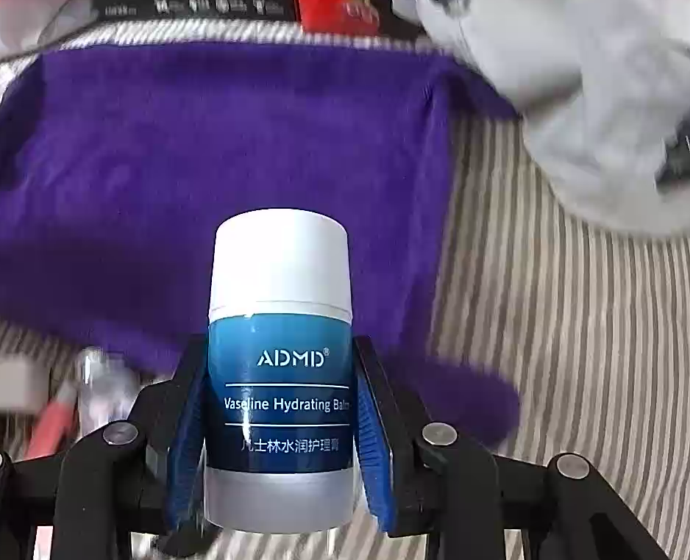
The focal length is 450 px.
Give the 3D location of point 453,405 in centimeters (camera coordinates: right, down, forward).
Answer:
(4.3, 4.9, 16.9)

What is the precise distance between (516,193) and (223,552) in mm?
243

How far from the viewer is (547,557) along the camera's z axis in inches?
2.35

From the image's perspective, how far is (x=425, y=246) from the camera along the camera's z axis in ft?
0.65

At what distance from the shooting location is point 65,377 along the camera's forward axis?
208mm

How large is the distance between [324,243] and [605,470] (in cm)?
18.5

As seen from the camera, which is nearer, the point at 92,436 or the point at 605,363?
the point at 92,436

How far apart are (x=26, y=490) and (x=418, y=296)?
6.21 inches

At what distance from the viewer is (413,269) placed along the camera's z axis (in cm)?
19.9

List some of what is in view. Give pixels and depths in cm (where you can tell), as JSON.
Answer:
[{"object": "grey backpack", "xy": [640, 42], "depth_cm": 13.4}, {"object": "ADMD balm stick", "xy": [281, 381], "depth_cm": 9.2}, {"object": "white charger plug", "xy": [13, 383], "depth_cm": 18.2}, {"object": "striped bed", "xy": [602, 395], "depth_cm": 19.7}, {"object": "pink tube", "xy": [51, 427], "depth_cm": 18.6}, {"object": "clear bottle", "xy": [101, 381]}]

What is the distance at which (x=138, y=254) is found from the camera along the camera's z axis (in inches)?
9.24

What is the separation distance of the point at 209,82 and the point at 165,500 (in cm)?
28.6

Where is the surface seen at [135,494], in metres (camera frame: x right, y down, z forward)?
(-0.033, 0.037, 0.063)

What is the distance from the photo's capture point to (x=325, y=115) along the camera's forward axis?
26.9 centimetres

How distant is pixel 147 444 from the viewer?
0.07 metres

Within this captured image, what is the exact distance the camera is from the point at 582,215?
0.23 metres

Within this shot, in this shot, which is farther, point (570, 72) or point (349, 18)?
point (349, 18)

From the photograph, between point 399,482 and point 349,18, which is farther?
point 349,18
